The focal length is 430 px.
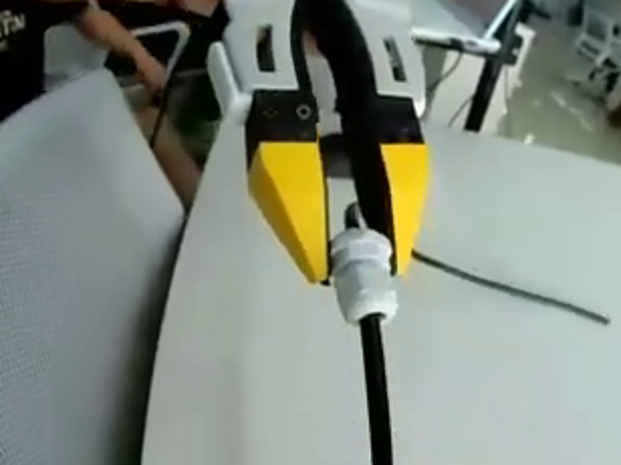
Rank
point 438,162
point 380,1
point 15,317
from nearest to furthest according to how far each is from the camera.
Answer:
1. point 380,1
2. point 15,317
3. point 438,162

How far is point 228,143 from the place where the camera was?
0.507 m

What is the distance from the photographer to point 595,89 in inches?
143.69

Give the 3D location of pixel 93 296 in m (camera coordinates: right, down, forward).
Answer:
(-0.157, 0.042, 0.277)

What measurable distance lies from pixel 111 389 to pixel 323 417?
0.492ft

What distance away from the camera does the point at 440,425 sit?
26.0 centimetres

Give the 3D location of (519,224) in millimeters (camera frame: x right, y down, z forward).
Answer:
(237, -12, 449)

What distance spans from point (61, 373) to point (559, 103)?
4.025 m

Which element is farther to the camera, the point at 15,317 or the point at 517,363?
the point at 517,363

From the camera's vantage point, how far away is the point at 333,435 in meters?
0.251

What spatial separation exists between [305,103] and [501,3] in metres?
0.516

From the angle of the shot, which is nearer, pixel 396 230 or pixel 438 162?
pixel 396 230

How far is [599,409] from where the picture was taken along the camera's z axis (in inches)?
10.63

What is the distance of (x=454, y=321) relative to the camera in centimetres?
33.3

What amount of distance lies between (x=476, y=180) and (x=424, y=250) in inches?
6.85

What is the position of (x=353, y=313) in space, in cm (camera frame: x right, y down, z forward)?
(1.3, 2.4, 12.4)

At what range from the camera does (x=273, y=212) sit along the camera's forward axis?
139mm

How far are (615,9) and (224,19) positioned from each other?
18.924 ft

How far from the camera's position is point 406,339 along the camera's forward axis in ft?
1.034

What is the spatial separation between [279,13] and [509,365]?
0.297m

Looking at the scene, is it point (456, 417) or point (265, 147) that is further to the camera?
point (456, 417)

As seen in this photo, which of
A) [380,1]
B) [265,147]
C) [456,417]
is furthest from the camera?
[456,417]

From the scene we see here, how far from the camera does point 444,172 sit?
511 millimetres
